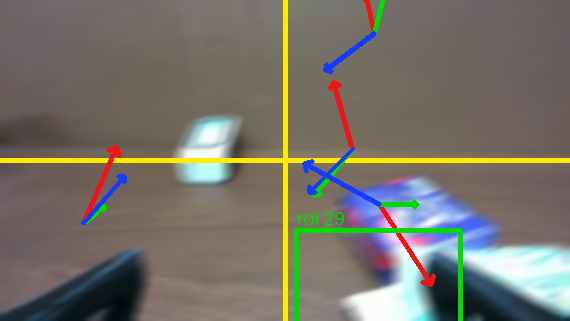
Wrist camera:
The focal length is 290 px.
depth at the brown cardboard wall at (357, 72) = 558 mm.
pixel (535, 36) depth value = 472 mm.
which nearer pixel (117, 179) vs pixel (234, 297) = Pixel (234, 297).
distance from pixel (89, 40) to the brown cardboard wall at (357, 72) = 603 mm.
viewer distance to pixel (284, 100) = 613 mm.
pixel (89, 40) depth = 654 mm.
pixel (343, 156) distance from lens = 591 mm.
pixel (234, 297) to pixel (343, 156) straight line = 369 mm.
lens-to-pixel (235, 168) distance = 577 mm.
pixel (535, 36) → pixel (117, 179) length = 794 mm.
